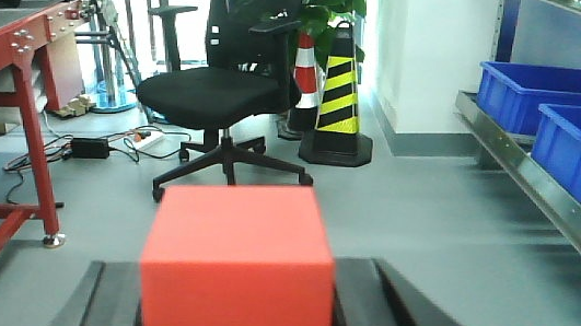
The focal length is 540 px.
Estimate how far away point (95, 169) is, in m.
2.49
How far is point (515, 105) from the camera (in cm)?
172.4
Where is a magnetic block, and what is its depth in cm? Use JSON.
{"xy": [239, 297], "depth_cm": 8.8}
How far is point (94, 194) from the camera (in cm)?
227.2
